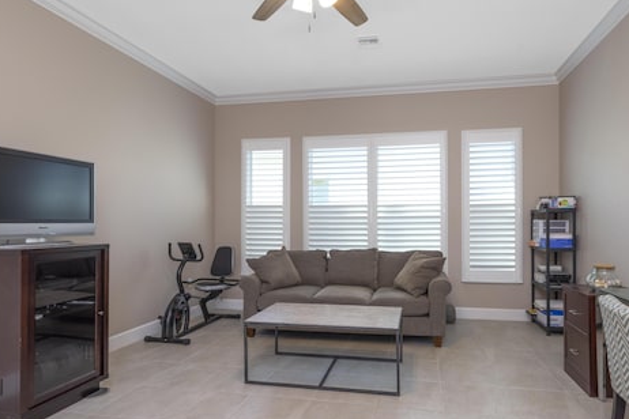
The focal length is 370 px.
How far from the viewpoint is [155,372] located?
315 cm

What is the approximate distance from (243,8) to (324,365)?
3126 mm

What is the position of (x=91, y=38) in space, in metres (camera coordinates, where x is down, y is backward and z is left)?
(-1.53, -3.59, 1.97)

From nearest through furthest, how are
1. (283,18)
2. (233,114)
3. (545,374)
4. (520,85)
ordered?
(545,374)
(283,18)
(520,85)
(233,114)

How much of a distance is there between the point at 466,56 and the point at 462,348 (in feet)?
10.00

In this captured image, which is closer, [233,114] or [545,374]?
[545,374]

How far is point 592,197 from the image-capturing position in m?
3.40

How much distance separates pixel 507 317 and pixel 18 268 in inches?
185

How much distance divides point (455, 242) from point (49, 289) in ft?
13.3

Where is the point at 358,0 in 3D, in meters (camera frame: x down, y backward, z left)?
(-1.70, -3.04, -0.38)

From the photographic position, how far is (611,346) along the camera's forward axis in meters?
1.76

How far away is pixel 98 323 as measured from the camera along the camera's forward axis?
2.86 meters

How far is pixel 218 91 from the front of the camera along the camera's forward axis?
17.1 ft

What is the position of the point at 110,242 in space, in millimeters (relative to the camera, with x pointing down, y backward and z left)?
(326, -3656, 1893)

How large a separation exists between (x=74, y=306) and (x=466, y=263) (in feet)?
13.1

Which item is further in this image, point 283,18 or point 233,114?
point 233,114

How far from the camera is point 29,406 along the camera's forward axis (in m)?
2.32

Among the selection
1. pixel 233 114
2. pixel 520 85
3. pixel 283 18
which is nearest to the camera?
pixel 283 18

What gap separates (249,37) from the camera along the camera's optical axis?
3690 mm

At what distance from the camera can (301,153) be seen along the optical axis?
16.8ft

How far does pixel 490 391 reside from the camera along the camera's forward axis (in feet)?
8.32

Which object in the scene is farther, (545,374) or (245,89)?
(245,89)

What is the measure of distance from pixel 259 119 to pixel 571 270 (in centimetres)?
440
